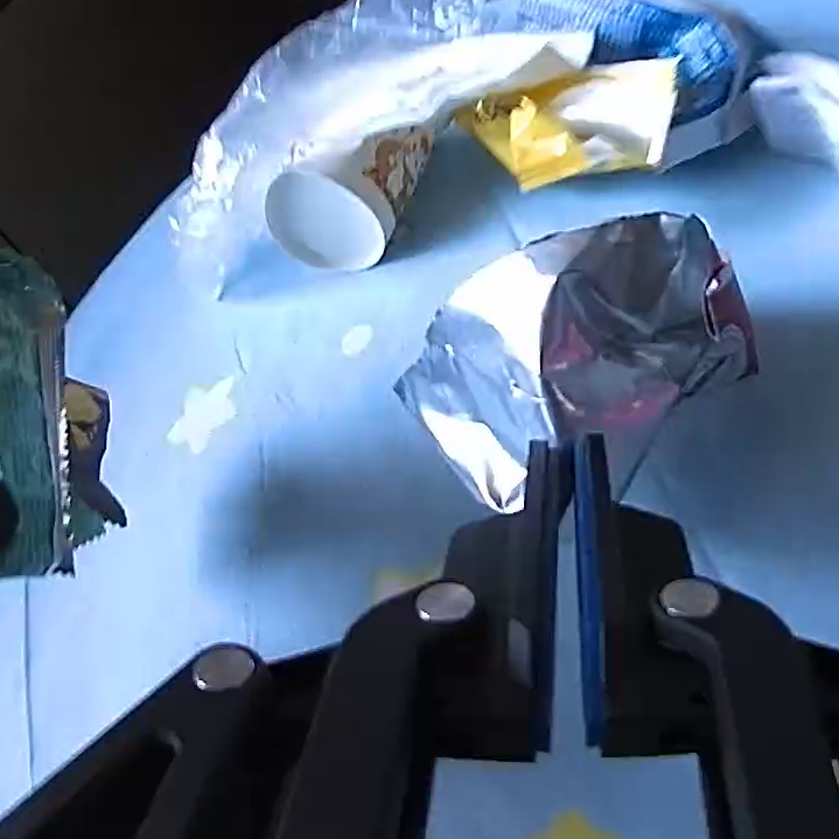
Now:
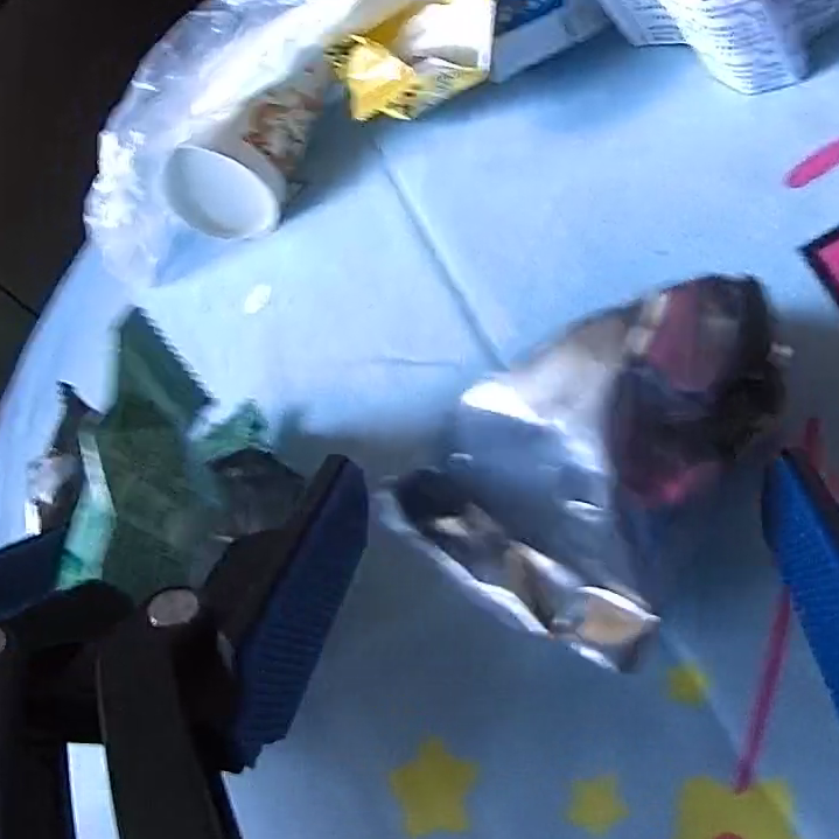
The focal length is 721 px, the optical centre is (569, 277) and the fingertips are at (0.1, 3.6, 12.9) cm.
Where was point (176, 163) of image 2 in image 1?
[284, 184]
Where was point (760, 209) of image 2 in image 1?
out of view
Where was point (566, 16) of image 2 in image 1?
[724, 117]
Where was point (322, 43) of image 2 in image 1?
[475, 96]
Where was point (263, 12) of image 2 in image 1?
[391, 41]
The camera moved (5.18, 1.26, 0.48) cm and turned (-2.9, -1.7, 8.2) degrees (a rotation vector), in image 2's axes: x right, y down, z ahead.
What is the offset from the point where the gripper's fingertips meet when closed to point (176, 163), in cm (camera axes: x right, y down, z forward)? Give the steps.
Same point in image 1: (284, 184)
Lens distortion: too large to triangulate
Depth ~ 25.3 cm
Right of the camera ~ -15.6 cm
Down from the camera ~ -4.5 cm
From the fingertips = (right, down, depth) - fingertips = (-15.6, -4.5, 25.3) - (0.1, 3.6, 12.9) = (-15.7, -8.1, 12.4) cm
Is that point where the fingertips would close? no
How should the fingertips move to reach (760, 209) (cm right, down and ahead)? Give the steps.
Same point in image 1: out of view, so can't triangulate
Depth ~ 18.1 cm
Right of the camera = (x - centre x) * depth / focal length = (760 - 569) * 18.1 / 721 = 4.8 cm
Down from the camera = (y - centre y) * depth / focal length = (209 - 277) * 18.1 / 721 = -1.7 cm
From the fingertips = (right, down, depth) - fingertips = (4.8, -1.7, 18.1) - (0.1, 3.6, 12.9) = (4.7, -5.3, 5.2) cm
Is that point where the fingertips would close? no
